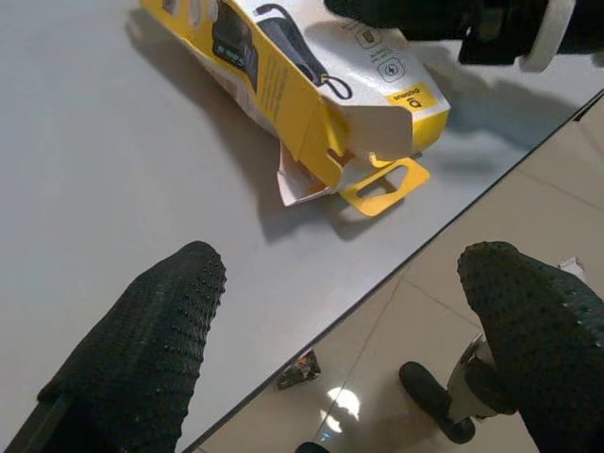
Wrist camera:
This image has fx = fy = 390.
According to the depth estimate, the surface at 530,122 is 24.7 cm from the camera.
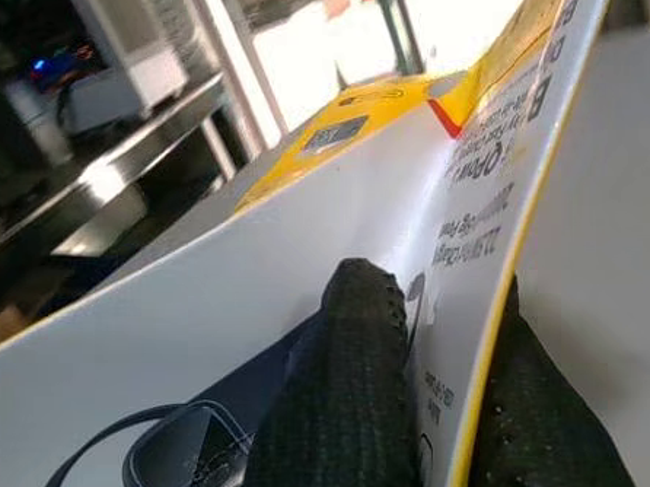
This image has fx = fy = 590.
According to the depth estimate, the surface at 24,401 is 9.6 cm from the camera.
